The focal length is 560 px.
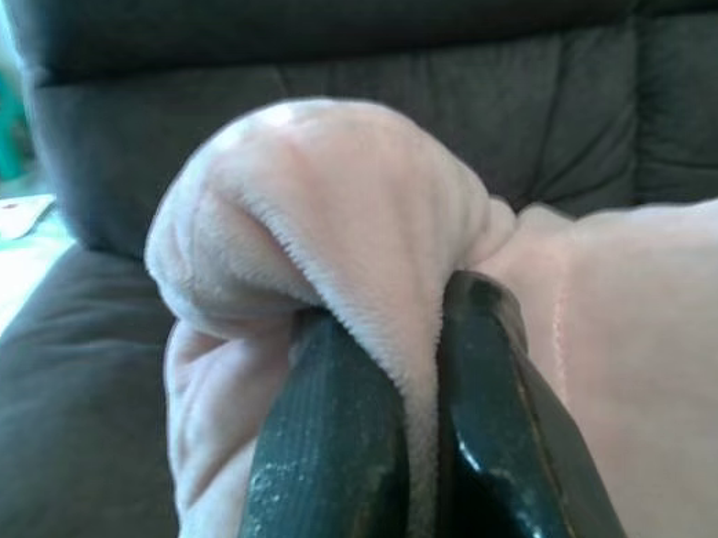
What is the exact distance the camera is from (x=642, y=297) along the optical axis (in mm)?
111

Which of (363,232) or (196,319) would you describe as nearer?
(363,232)

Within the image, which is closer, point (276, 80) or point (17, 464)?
point (17, 464)

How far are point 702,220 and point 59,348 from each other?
1.623 ft

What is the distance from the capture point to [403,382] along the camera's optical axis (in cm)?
6.2

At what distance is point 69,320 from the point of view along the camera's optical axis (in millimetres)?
514

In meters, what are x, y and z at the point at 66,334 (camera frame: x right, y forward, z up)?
(-0.260, 0.495, -0.058)

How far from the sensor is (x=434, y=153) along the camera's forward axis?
0.091 m

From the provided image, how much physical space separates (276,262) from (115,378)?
429 millimetres

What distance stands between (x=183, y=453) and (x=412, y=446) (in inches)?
2.74

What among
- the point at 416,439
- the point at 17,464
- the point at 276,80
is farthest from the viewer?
the point at 276,80

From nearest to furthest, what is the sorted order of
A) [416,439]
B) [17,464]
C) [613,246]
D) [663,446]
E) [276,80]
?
[416,439] < [663,446] < [613,246] < [17,464] < [276,80]

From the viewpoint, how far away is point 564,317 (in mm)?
108

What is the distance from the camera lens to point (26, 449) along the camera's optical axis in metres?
0.378

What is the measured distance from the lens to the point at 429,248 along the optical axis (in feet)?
0.250

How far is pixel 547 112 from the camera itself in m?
0.615

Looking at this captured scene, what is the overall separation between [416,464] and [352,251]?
25mm

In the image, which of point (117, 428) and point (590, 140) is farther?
point (590, 140)

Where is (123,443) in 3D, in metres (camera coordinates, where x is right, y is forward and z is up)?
(-0.166, 0.395, -0.123)

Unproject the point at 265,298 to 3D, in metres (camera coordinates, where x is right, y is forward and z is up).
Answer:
(-0.013, 0.080, -0.004)

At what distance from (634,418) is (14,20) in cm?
66.3

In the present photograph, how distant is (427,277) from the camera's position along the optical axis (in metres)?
0.072

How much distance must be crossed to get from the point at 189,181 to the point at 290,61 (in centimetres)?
54.0
